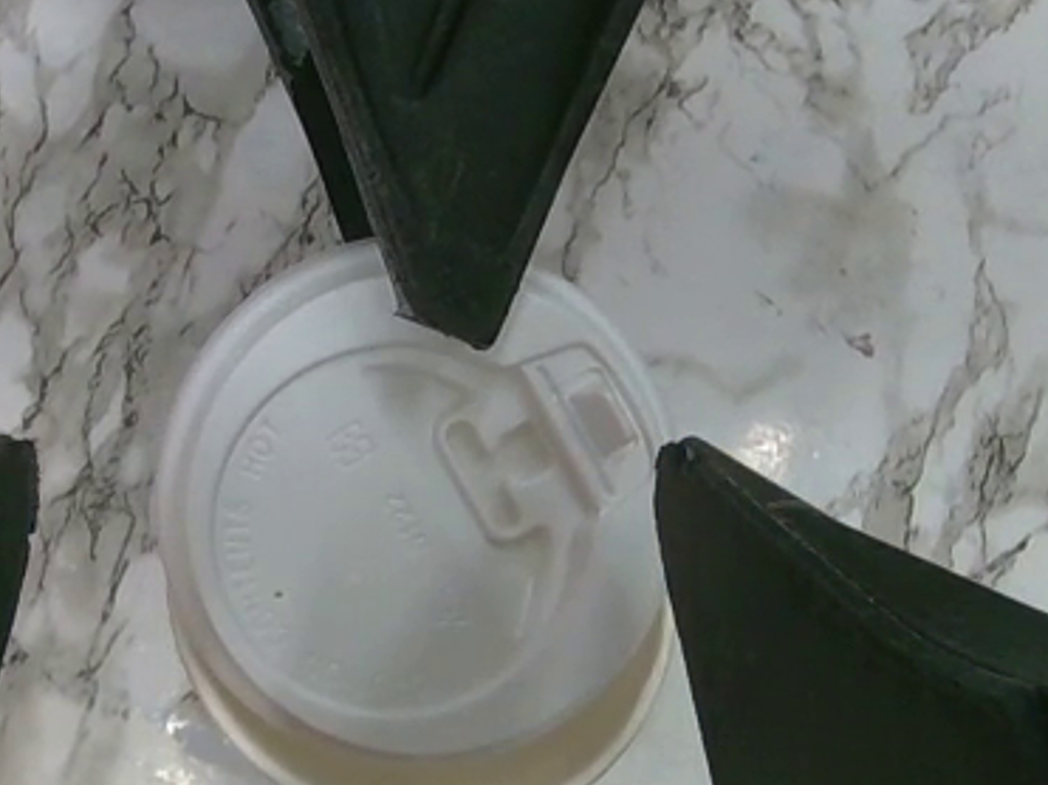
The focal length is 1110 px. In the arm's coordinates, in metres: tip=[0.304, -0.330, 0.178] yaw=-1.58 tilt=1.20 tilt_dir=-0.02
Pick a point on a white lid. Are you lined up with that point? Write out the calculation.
White lid: at (411, 543)
Spot straight below the gripper: (344, 499)
Offset right in the image ≈ 0.010 m
Offset up in the image ≈ -0.006 m
Image right, in the arm's axes = (cos(yaw), sin(yaw)) = (cos(-1.58), sin(-1.58)) = (-0.009, -1.000)
Image up, in the arm's axes = (-sin(yaw), cos(yaw)) = (1.000, -0.009)
Move = offset right × image right + offset up × image up = 0.010 × (-0.009, -1.000) + (-0.006) × (1.000, -0.009) = (-0.006, -0.010) m
Goal = tip + move = (0.304, -0.330) + (-0.006, -0.010) = (0.298, -0.340) m
Distance to move = √((-0.006)² + (-0.010)²) = 0.012 m
Lined up (within 0.02 m)? 0.012 < 0.02, so yes
